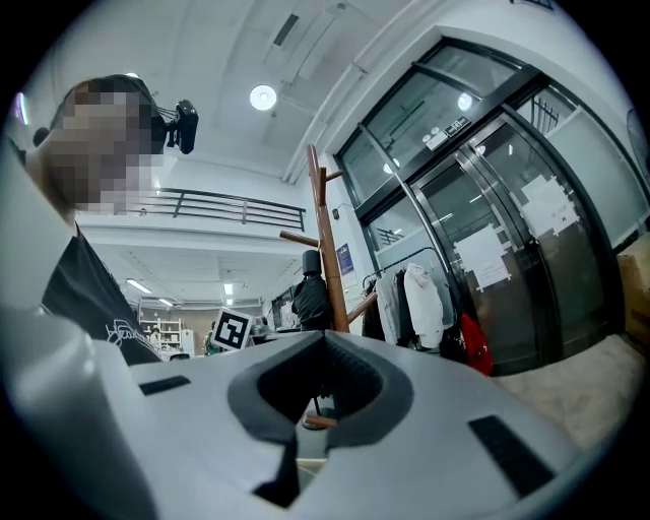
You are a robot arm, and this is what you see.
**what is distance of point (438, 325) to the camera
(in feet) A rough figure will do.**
It's 4 feet away.

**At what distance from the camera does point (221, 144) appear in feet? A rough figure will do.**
About 9 feet.

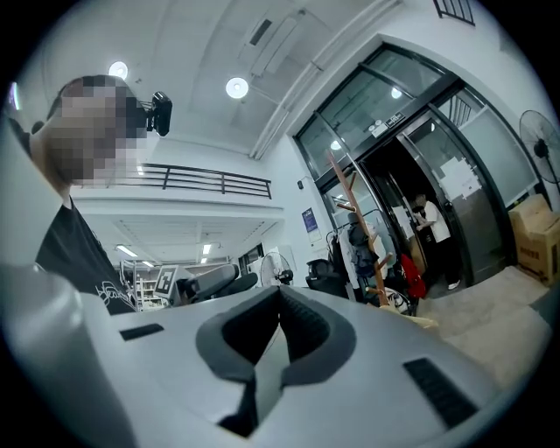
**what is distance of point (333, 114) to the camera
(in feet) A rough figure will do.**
It's 8 feet away.

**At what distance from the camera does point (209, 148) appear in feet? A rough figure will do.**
About 11 feet.

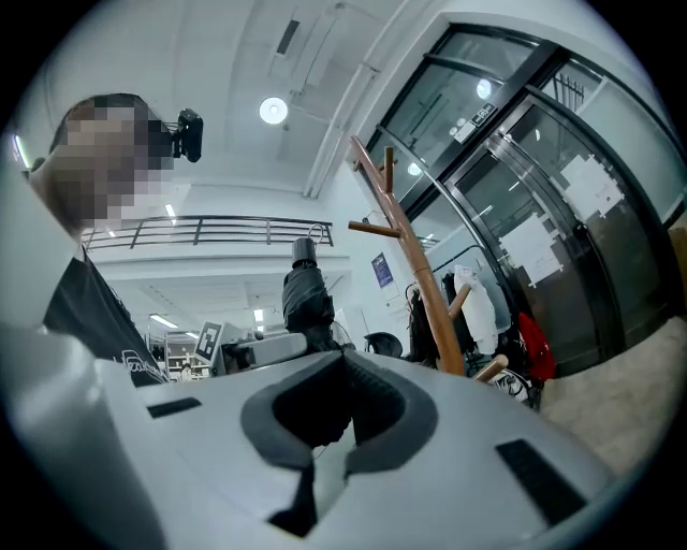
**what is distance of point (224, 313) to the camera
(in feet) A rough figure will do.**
It's 12 feet away.

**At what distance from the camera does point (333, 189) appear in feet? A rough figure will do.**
About 11 feet.

